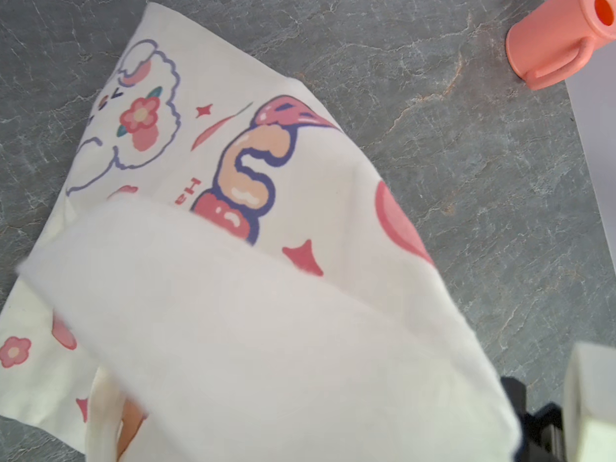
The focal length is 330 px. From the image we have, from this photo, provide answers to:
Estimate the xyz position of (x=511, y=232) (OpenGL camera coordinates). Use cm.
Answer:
(30.7, -0.2, -48.1)

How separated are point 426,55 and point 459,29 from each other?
81 millimetres

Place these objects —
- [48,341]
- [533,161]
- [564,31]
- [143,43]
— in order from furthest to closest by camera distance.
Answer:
[533,161], [564,31], [143,43], [48,341]

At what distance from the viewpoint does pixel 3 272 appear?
30.8 centimetres

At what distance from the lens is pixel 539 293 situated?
0.487 meters

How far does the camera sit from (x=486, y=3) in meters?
0.504

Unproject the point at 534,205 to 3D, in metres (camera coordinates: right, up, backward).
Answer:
(0.355, 0.037, -0.499)

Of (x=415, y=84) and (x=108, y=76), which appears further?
(x=415, y=84)

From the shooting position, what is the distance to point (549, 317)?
0.489m

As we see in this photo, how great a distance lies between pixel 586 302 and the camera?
1.686ft

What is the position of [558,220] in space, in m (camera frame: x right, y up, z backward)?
(0.404, 0.015, -0.511)

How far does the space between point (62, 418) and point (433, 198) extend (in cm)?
45.7

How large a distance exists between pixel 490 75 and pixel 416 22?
143mm

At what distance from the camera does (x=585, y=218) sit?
53.1 centimetres

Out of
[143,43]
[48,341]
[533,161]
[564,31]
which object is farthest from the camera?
[533,161]

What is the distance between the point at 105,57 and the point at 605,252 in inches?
30.16

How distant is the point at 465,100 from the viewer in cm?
47.7

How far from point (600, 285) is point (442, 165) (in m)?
0.355

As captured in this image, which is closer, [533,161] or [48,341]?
[48,341]

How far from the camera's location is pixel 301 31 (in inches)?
16.10

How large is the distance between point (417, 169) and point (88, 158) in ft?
1.224

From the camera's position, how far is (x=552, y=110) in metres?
0.530
